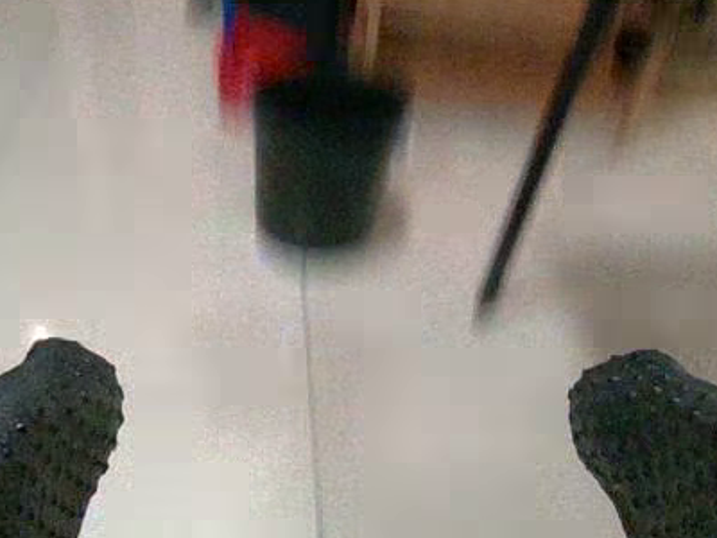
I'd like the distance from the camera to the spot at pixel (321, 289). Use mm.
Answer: About 1113 millimetres.
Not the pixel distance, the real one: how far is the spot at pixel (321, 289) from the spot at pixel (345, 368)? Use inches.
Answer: ~5.9 inches
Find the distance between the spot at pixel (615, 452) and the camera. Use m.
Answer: Around 0.096 metres.
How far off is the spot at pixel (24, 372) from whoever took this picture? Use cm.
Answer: 8.3 centimetres, roughly.
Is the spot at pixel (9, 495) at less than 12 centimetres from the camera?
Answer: yes
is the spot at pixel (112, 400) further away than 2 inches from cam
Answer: yes
